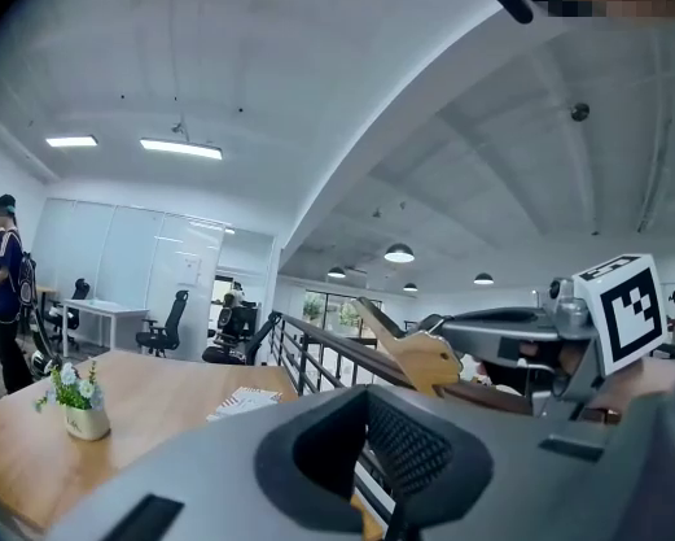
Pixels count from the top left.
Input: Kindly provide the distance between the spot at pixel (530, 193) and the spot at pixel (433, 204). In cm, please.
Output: 189.8 cm
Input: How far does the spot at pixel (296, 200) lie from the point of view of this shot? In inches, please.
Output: 154.3 in
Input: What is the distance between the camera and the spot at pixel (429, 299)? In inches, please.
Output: 238.2 in
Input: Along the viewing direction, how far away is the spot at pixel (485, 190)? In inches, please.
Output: 110.7 in
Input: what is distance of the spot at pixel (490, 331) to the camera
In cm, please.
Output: 12.6 cm
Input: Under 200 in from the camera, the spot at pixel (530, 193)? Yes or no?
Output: yes
